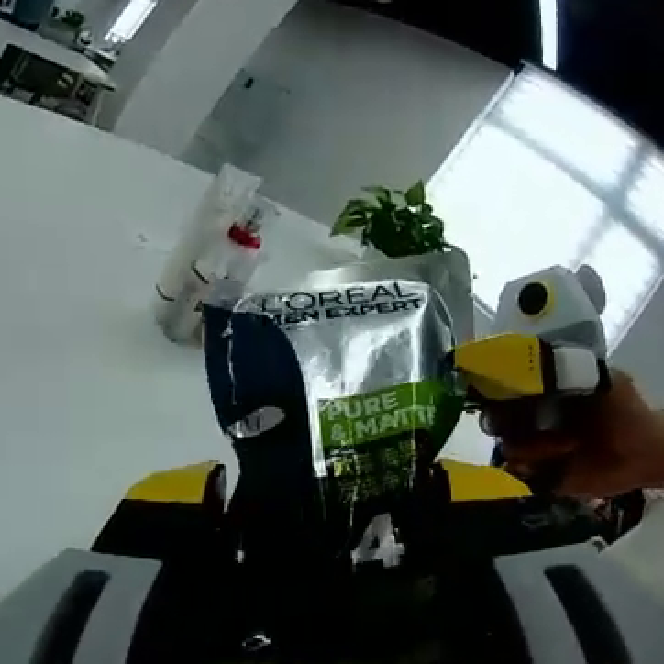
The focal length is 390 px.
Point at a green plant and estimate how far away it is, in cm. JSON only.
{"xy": [397, 222], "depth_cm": 113.3}
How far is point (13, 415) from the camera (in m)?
0.187
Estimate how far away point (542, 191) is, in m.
2.266
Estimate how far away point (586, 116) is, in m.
2.118
